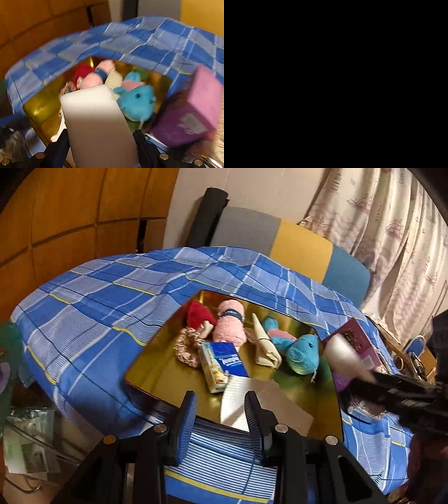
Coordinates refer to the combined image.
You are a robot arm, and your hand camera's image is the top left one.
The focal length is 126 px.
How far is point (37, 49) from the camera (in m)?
0.76
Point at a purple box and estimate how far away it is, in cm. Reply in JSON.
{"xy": [190, 116], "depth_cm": 12.3}
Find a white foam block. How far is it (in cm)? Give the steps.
Position in the image: (94, 118)
Opposite edges: (69, 141), (128, 127)
Apparent span = sqrt((128 - 69)^2 + (141 - 127)^2) = 61 px
Physical span: about 5.5 cm
Distance = focal length * physical span / apparent span = 126 * 5.5 / 61 = 11.4 cm
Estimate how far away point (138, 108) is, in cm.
21.5
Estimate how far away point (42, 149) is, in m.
0.25
